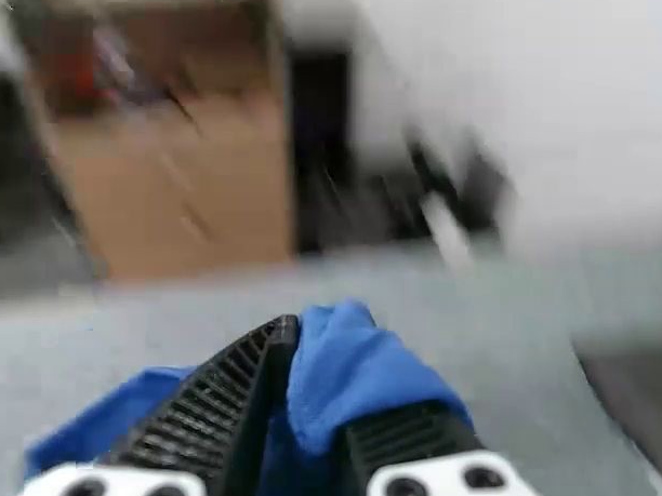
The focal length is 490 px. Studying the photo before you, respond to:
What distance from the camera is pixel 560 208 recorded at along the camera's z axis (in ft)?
3.486

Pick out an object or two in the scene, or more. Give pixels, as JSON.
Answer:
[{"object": "blue shirt", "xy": [347, 375]}]

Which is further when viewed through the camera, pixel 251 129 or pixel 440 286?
pixel 251 129

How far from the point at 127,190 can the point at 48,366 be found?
0.775 metres

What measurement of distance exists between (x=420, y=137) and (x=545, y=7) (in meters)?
0.777

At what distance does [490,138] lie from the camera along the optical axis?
1276 mm

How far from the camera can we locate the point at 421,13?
1.488 meters

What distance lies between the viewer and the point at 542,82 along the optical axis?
102.9cm

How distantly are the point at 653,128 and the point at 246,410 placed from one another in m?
0.907

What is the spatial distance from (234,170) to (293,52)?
652 millimetres

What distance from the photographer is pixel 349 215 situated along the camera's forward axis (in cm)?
167.6

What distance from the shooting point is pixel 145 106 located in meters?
1.199

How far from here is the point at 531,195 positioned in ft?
3.789

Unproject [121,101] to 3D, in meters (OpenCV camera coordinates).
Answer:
(-0.524, -0.368, 1.223)

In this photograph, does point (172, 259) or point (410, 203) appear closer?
point (172, 259)

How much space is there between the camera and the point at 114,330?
47.9cm

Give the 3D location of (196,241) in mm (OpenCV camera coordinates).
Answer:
(-352, -17, 1280)

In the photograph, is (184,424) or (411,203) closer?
(184,424)
